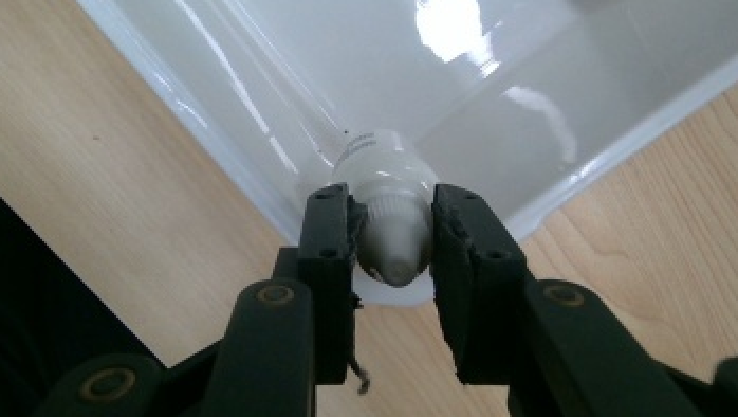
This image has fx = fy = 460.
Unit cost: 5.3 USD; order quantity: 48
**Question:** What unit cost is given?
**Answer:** The unit cost given is 5.3 USD.

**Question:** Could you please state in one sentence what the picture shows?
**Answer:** The picture shows a black gripper with its jaws on either side of a small white bottle at the corner of a pale plastic container on a wood-grain surface.

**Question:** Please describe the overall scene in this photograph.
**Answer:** A black two-jawed gripper is positioned around a small white bottle with a ridged, tapered cap. The bottle is at the corner of a shiny, whitish plastic tray or container. The container rests on a light wood-grain surface, and a dark area is visible at the left edge.

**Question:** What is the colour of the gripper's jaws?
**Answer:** Black.

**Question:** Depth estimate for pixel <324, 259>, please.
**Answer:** 7.6 centimeters.

